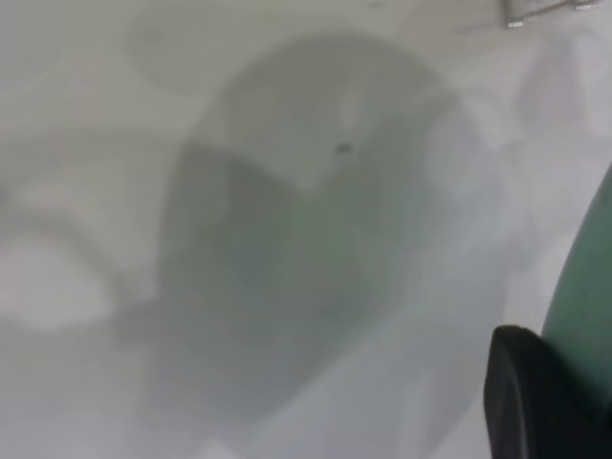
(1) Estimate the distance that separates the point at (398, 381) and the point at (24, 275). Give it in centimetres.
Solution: Roughly 16.2 centimetres.
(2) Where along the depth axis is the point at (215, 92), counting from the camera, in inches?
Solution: Maybe 7.9 inches.
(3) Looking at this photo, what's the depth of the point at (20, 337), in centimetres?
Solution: Its depth is about 16.3 centimetres.
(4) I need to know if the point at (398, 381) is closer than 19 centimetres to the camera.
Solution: No.
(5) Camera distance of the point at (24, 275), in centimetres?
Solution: I'd say 16.4 centimetres.
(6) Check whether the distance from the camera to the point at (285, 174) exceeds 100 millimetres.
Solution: Yes.
